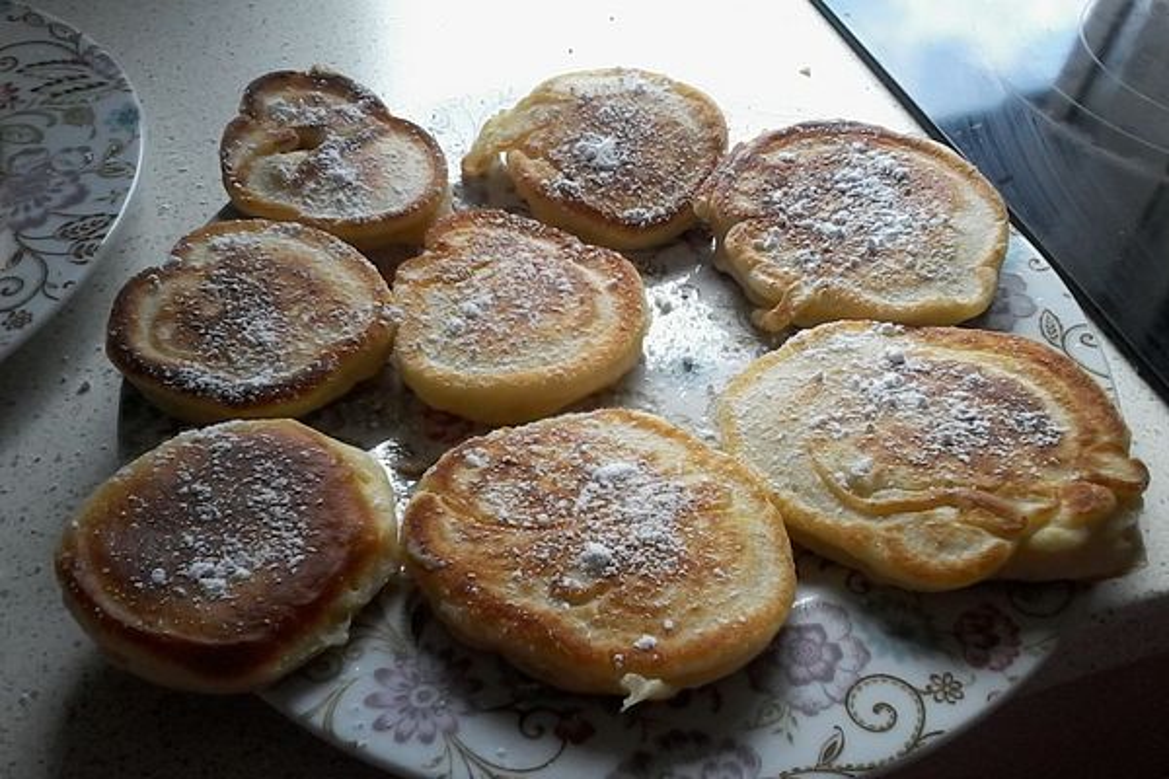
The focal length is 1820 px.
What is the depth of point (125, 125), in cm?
53.7
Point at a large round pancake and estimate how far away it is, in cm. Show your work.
Pixel: (940, 454)
Endpoints: (721, 404), (1138, 497)
Size in pixels = √((1138 − 721)² + (497 − 404)²) = 427 px
Physical size ≈ 10.5 cm
Depth = focal length × physical size / size in pixels = 1820 × 10.5 / 427 = 44.8 cm
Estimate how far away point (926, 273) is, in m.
0.50
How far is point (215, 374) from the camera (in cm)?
45.6
